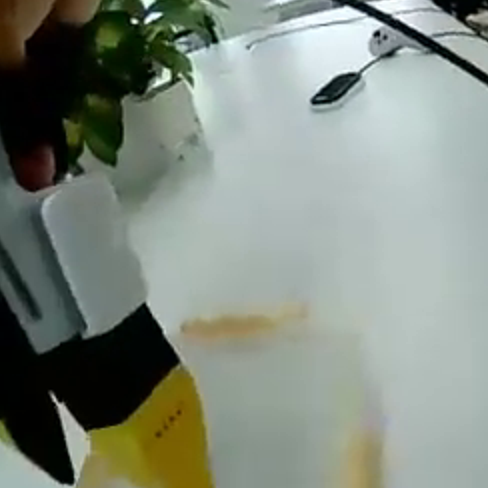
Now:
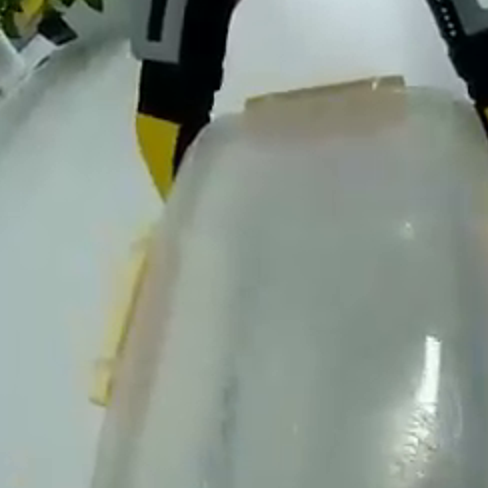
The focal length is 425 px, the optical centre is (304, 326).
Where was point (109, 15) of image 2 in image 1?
[123, 170]
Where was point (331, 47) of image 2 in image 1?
[406, 322]
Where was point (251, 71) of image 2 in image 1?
[298, 348]
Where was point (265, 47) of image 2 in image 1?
[316, 295]
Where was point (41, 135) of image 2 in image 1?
hidden
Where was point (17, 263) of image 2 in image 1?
out of view
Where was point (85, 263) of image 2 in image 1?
out of view
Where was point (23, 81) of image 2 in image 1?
hidden
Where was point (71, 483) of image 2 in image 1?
out of view
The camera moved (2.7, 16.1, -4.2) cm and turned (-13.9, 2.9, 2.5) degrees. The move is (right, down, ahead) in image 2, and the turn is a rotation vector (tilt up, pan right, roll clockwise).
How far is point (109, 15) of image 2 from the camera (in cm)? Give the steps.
In image 1: (123, 170)
Lens distortion: too large to triangulate
Depth by eye: about 46.5 cm
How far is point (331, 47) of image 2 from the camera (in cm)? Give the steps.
In image 1: (406, 322)
Lens distortion: too large to triangulate
Depth by eye: about 28.9 cm
